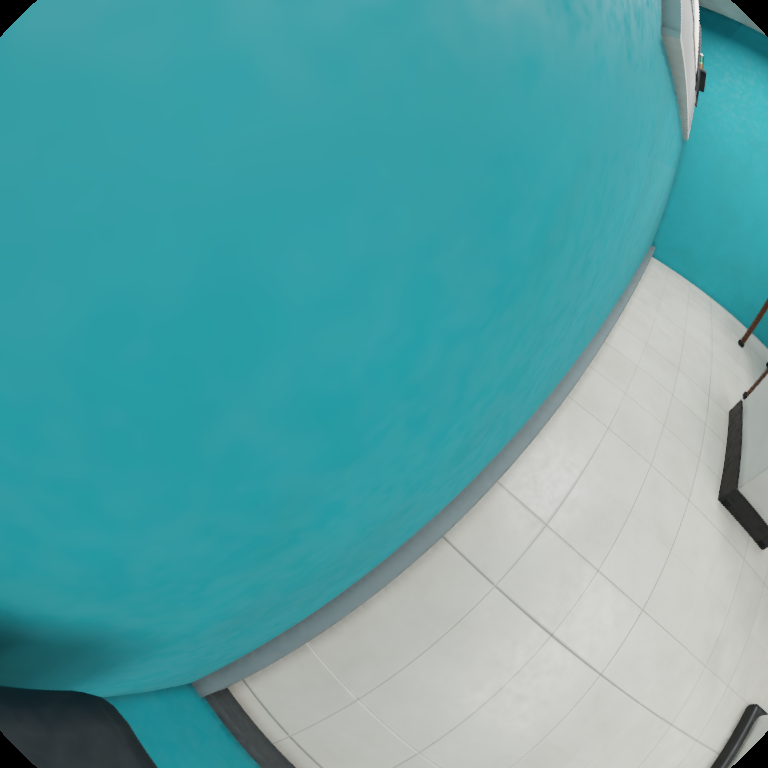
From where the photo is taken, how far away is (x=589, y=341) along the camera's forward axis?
1.33m

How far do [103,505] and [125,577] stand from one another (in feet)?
0.32

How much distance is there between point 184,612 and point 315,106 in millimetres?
433

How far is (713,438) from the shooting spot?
1064 millimetres

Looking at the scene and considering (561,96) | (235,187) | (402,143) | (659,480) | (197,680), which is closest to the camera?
(235,187)

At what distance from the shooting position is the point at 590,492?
1.02 meters

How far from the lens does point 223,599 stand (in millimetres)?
273

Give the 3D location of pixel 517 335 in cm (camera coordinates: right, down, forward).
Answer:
(17.6, -6.4, 38.2)

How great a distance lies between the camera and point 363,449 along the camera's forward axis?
0.27m

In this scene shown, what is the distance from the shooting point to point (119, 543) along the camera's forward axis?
126mm

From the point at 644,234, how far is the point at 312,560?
6.542ft

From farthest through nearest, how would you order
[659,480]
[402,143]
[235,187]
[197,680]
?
[659,480]
[197,680]
[402,143]
[235,187]

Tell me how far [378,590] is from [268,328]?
945 millimetres

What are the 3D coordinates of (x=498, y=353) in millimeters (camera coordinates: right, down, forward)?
(142, -38, 368)

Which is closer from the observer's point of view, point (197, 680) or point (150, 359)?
point (150, 359)

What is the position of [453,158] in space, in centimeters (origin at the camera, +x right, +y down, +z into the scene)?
(3.8, -12.2, 13.5)

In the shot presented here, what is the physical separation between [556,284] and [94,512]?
533mm

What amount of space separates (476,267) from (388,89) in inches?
5.86

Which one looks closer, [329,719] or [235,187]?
[235,187]

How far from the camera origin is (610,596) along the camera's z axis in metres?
0.74

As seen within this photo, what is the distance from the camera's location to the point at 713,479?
923 millimetres

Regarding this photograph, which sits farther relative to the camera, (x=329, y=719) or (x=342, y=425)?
(x=329, y=719)

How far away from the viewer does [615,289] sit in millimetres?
1112
